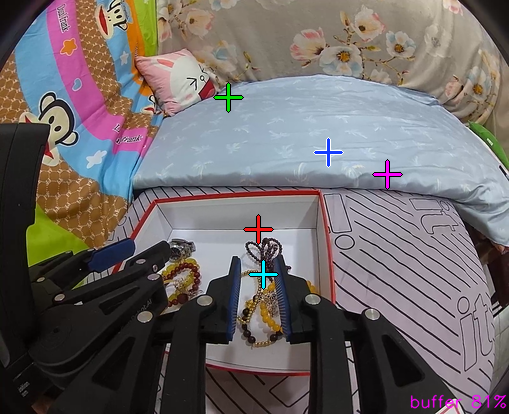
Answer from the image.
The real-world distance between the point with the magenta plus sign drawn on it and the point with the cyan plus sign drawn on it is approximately 25 centimeters.
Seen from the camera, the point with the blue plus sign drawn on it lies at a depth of 32 centimeters.
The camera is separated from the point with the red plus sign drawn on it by 27 centimeters.
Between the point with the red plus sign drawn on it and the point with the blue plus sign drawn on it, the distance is 19 centimeters.
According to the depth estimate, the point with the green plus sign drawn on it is 75 centimeters from the camera.
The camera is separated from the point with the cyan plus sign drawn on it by 22 centimeters.
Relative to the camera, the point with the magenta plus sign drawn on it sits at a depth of 26 centimeters.
